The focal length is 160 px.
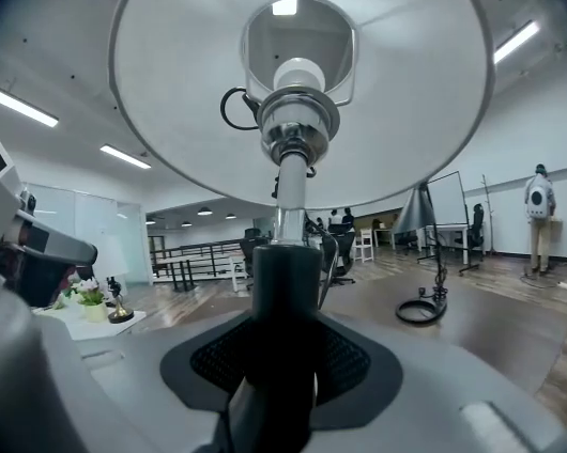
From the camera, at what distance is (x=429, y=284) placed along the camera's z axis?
1.752 ft

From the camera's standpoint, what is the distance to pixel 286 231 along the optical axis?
0.303 ft

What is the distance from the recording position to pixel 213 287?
312.6 centimetres

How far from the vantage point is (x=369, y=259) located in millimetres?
4023

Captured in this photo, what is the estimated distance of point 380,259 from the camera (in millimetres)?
3830

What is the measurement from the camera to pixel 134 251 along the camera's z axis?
3493 mm

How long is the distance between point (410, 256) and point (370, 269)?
140.9cm

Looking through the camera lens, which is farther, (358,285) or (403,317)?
(358,285)

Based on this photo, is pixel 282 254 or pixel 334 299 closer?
pixel 282 254

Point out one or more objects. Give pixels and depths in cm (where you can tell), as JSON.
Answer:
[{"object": "dark stem", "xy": [286, 285], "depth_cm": 7.9}, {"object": "shade", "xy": [186, 81]}]

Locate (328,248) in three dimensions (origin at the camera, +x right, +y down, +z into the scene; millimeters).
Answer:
(638, 306, 2211)

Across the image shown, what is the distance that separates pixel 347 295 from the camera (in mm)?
640

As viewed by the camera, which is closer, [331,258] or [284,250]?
[284,250]

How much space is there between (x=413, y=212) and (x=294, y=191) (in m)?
0.494

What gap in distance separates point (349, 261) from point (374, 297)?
6.126ft

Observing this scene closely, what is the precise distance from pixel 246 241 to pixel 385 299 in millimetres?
2339

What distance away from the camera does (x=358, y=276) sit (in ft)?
9.331

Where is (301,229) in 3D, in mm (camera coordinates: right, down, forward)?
(10, 2, 94)
